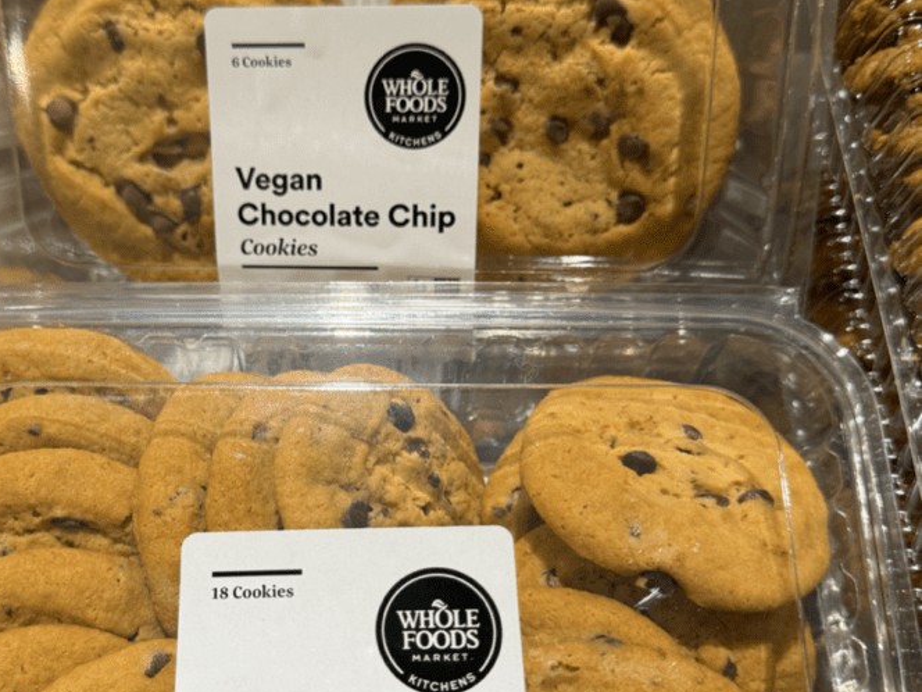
the circular black logo at [439, 631] depth estimate: 36.4 centimetres.
the chocolate chip cookie at [143, 88] depth estimate: 44.7 centimetres.
the surface at [186, 431] depth estimate: 39.5 centimetres.
the surface at [9, 250] depth estimate: 48.0 centimetres.
the surface at [622, 192] depth estimate: 44.9 centimetres.
the surface at [63, 392] depth estimate: 41.0 centimetres.
